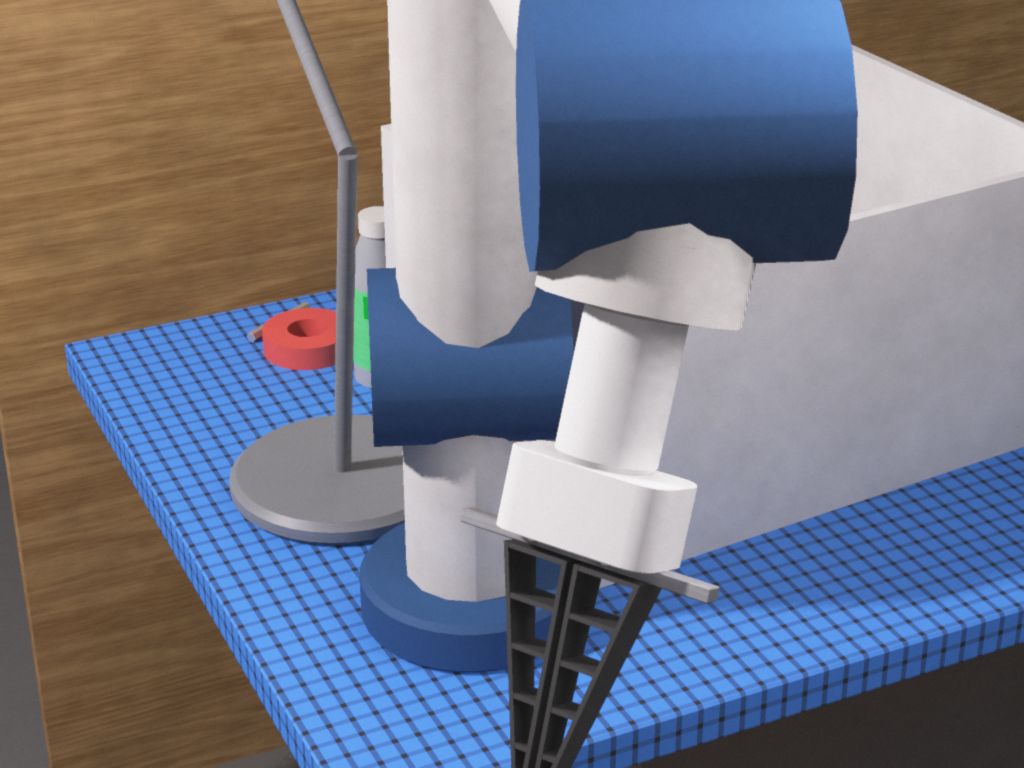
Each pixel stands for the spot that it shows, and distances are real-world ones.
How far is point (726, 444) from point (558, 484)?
1.772 ft

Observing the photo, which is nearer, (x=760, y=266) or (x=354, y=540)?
(x=760, y=266)

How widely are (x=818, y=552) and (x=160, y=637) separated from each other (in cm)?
100.5

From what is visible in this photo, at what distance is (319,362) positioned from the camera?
1566 mm

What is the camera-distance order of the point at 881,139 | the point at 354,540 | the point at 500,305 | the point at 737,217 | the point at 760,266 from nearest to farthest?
the point at 737,217, the point at 500,305, the point at 760,266, the point at 354,540, the point at 881,139

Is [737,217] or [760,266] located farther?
[760,266]

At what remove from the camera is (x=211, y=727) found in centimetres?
222.5

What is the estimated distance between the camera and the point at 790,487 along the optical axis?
4.437 ft

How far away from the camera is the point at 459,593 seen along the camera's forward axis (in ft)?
4.022

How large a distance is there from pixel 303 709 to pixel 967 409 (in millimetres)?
528

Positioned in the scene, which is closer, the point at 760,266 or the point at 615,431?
the point at 615,431

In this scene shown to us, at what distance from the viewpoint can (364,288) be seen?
1.501m

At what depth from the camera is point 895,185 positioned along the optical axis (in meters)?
1.558

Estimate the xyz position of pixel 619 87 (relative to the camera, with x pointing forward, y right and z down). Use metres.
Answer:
(0.719, 0.039, -0.107)

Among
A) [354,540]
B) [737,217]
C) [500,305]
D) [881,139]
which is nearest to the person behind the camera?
[737,217]

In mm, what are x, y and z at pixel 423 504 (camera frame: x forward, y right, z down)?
(1206, -53, 73)

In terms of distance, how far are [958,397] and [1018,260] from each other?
10.4cm

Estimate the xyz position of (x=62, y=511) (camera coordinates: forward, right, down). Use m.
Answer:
(2.022, -0.455, 0.129)

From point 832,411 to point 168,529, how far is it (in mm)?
464

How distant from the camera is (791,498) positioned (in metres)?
1.357

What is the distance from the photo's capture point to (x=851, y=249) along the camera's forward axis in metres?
1.287

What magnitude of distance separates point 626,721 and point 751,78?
1.811 feet

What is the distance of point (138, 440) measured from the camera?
147.1cm
